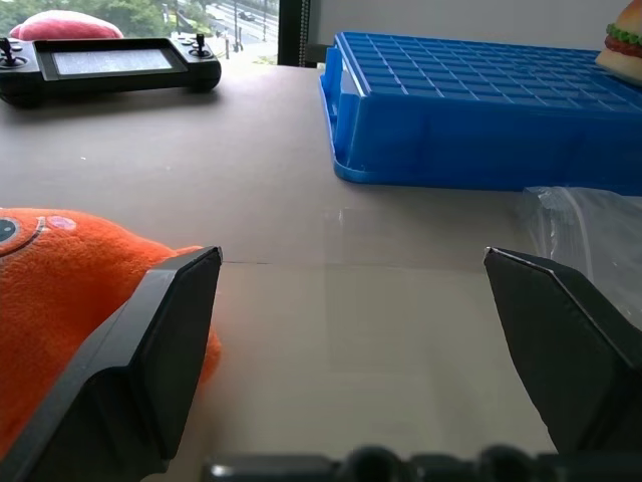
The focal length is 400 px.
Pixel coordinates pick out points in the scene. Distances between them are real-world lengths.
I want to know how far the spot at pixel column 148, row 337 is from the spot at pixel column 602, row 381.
7.3 cm.

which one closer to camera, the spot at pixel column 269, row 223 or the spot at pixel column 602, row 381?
The spot at pixel column 602, row 381.

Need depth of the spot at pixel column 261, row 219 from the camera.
21.6 cm.

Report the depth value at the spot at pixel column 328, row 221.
22.0 cm.

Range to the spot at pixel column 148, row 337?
6.4 cm.

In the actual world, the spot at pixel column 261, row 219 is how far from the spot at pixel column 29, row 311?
12.1 cm.

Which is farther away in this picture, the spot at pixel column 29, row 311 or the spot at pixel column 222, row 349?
The spot at pixel column 222, row 349.

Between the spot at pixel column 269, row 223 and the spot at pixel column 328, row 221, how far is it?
3.3 cm.

